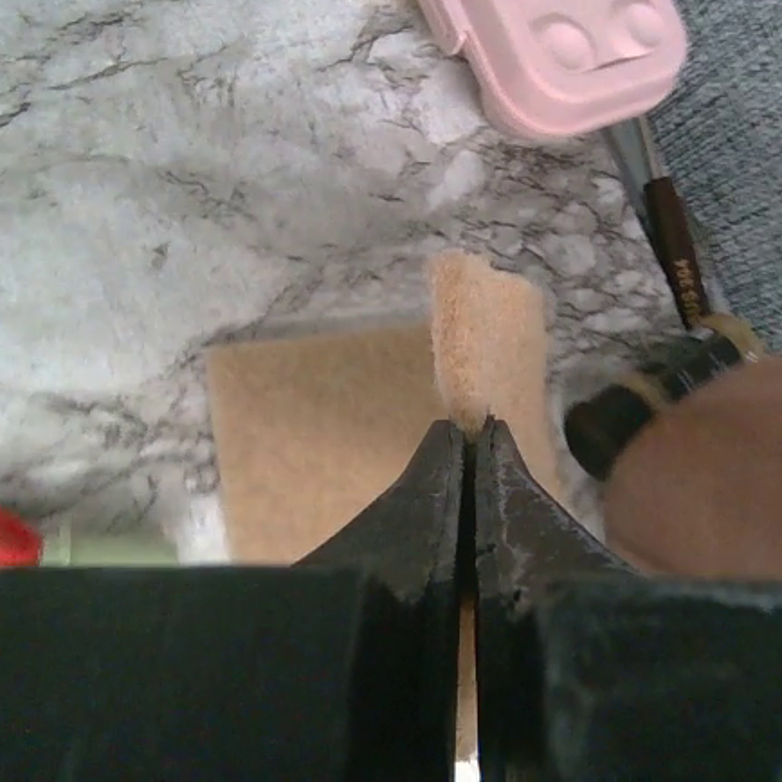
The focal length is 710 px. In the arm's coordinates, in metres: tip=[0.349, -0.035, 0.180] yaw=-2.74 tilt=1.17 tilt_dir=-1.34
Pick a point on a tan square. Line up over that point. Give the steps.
Tan square: at (325, 440)
Going straight down, the gripper lands at: (330, 489)
Offset right in the picture ~ -0.003 m
Offset up in the picture ~ 0.020 m
Picture right, in the arm's axes = (cos(yaw), sin(yaw)) = (cos(-2.74), sin(-2.74)) = (-0.920, -0.391)
Picture up, in the arm's axes = (-sin(yaw), cos(yaw)) = (0.391, -0.920)
Move = offset right * picture right + offset up * picture up = -0.003 * (-0.920, -0.391) + 0.020 * (0.391, -0.920) = (0.011, -0.017) m
New position = tip + move = (0.349, -0.035) + (0.011, -0.017) = (0.360, -0.052) m
Distance to move = sqrt(0.011**2 + (-0.017)**2) = 0.02025 m
Lined up already (within 0.02 m)? 0.02025 >= 0.02, so no
